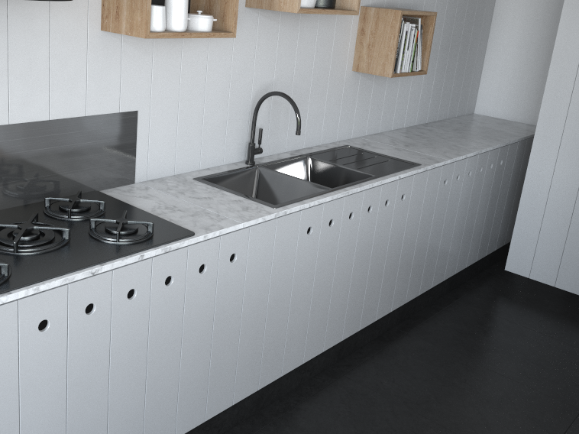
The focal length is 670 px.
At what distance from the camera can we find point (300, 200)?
2690mm

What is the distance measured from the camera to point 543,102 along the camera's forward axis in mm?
4013

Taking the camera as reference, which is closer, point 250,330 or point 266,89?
point 250,330

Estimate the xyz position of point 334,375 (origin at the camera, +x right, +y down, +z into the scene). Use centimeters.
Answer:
(21, 73, 318)

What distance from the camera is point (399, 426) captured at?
9.45 ft

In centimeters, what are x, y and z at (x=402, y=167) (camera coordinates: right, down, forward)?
(55, -24, 336)

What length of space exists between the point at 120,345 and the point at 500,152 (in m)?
2.90

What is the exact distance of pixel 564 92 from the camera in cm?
393

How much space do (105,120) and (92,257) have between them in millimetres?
711

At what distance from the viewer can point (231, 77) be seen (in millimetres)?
2952

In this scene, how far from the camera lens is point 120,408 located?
84.9 inches

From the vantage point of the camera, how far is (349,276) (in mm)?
3125

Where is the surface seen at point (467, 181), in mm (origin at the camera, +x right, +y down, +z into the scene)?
(1010, -205, 3926)

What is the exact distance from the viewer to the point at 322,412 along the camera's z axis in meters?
2.90

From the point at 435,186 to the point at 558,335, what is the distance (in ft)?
3.62

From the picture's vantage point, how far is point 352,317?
3.27 metres

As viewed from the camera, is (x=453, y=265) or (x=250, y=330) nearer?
(x=250, y=330)

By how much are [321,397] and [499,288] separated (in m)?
1.83

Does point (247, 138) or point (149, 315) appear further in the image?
point (247, 138)

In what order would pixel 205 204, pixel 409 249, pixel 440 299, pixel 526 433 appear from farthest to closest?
pixel 440 299 > pixel 409 249 > pixel 526 433 > pixel 205 204

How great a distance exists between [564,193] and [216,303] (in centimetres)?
252

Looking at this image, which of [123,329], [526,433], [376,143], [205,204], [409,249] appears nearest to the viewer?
[123,329]

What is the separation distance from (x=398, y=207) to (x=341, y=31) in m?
0.97
